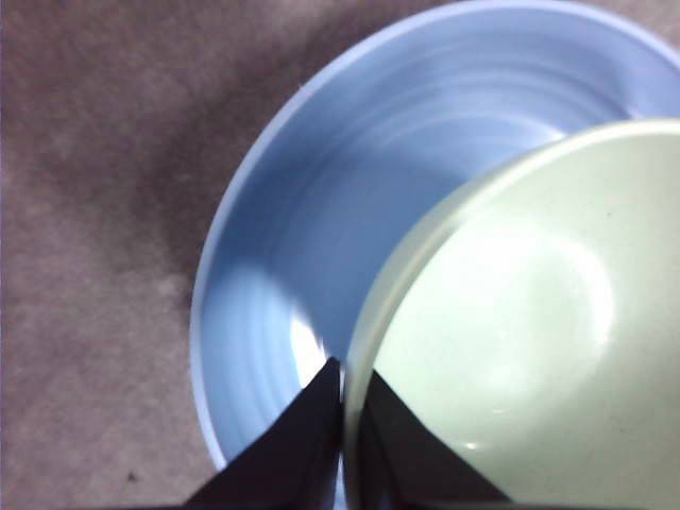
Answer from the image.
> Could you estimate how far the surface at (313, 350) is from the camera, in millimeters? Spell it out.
one hundred sixty-five millimetres
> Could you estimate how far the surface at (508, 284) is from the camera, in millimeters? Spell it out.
one hundred fifty-seven millimetres
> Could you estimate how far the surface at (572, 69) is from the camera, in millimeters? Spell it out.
one hundred sixty-five millimetres
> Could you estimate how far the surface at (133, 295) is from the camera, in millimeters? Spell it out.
one hundred fifty-seven millimetres
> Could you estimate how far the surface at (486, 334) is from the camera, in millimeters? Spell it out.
one hundred fifty-nine millimetres
